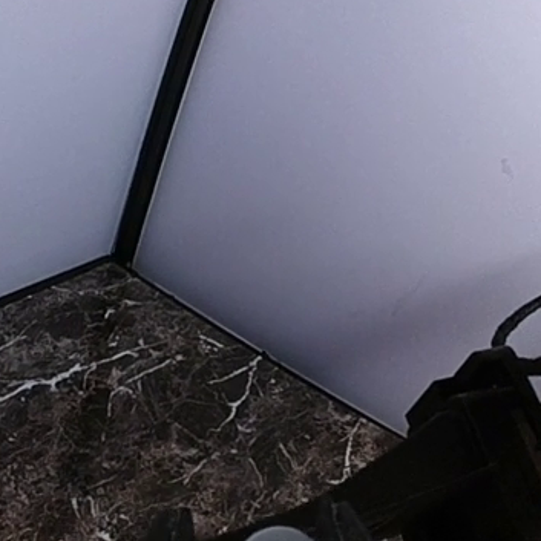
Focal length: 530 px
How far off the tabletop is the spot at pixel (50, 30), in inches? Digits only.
14.2
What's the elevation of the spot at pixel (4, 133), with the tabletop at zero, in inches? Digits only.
9.1
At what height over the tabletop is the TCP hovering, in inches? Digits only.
14.3
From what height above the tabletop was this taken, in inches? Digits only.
17.6
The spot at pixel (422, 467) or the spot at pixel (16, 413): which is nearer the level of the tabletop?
spot at pixel (16, 413)
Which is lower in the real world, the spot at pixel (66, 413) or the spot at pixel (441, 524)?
spot at pixel (66, 413)
